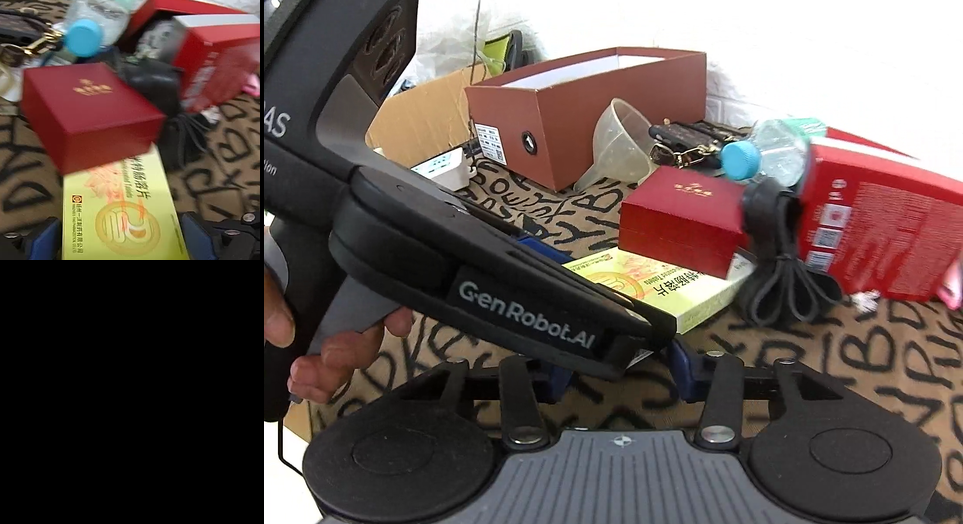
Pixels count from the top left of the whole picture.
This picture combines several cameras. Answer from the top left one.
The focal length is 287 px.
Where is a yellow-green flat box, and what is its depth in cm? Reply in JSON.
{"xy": [124, 223], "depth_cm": 14.1}
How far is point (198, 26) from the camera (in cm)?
18.3
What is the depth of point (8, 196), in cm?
17.4
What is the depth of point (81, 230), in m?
0.134
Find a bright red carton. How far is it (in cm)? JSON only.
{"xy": [220, 61], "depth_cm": 20.5}
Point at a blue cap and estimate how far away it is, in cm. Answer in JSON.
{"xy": [83, 38], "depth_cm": 21.7}
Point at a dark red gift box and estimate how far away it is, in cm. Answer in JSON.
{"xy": [90, 110], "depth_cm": 15.8}
